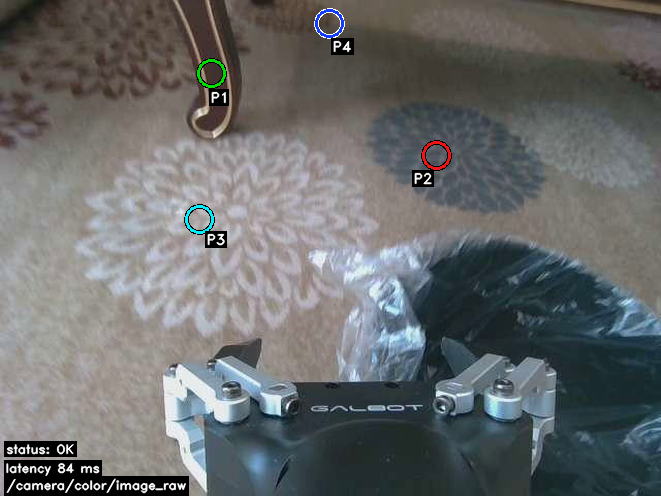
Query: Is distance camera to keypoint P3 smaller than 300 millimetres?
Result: no
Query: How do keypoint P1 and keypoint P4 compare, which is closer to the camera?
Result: keypoint P1
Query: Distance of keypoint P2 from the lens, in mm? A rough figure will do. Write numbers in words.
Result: eight hundred thirty-two millimetres
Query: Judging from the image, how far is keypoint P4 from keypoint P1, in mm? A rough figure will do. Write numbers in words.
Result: six hundred seventy-four millimetres
